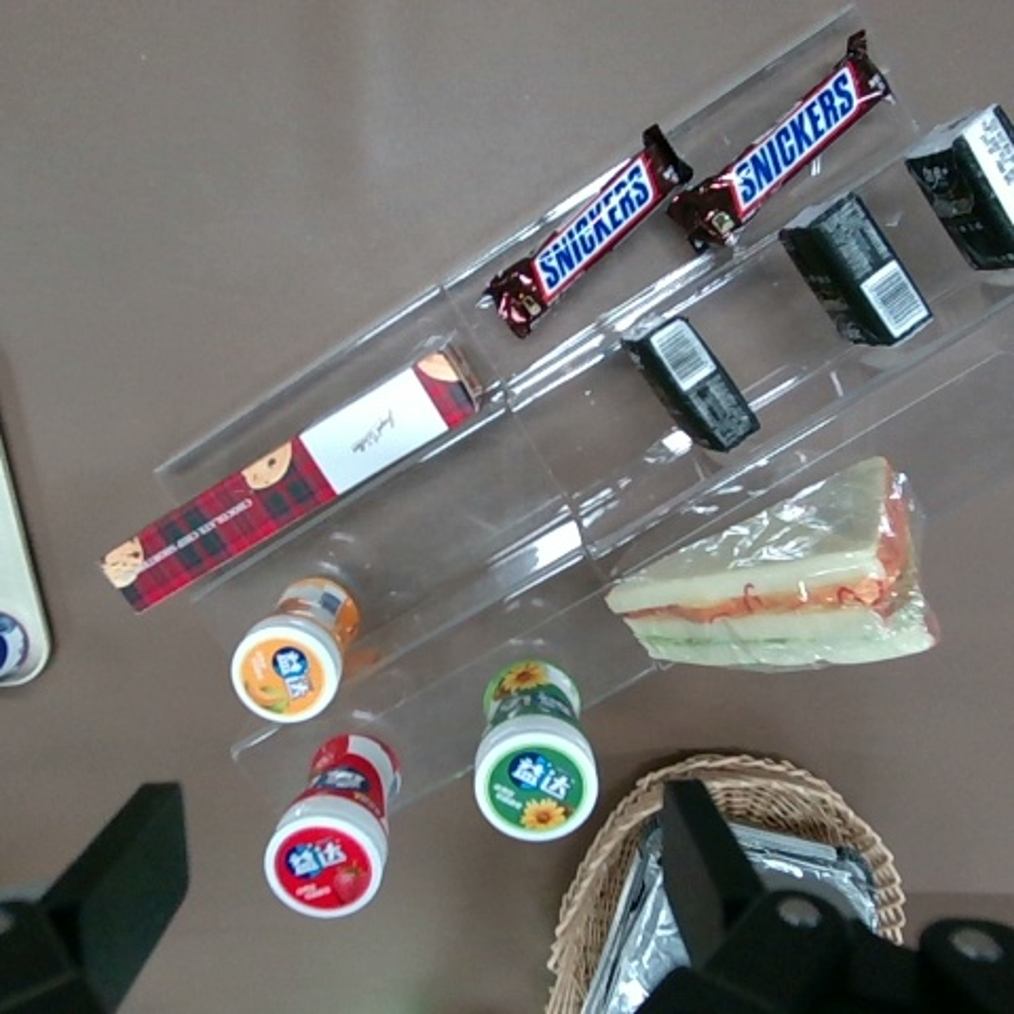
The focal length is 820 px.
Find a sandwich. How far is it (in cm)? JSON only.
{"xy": [808, 581], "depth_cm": 32.7}
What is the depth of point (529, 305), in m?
0.494
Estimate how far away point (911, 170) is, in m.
0.415
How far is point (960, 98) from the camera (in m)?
0.490
